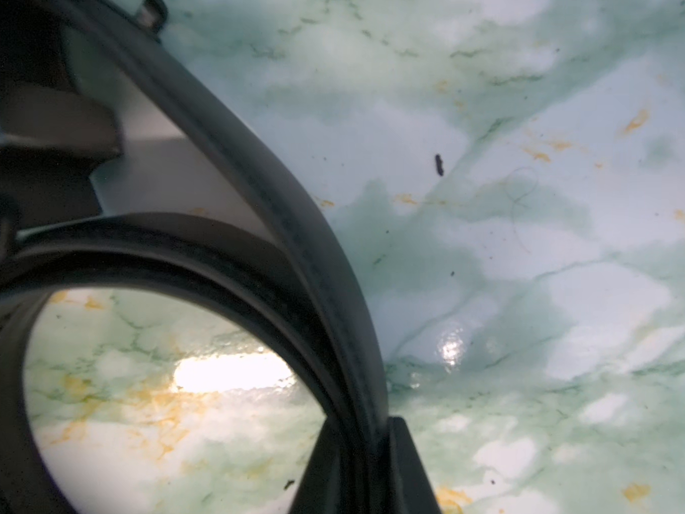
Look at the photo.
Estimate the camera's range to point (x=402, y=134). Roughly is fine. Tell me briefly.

Around 4 in.

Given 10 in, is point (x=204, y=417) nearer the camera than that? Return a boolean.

true

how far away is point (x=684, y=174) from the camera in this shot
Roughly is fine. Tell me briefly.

I'd say 4 in.

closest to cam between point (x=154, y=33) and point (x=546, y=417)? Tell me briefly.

point (x=154, y=33)

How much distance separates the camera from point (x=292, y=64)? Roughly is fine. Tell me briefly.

Somewhere near 4 in.

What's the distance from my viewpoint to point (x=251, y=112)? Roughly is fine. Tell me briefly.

Estimated at 4 in.

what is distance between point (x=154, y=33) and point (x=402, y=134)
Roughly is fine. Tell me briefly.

Just about 3 in.

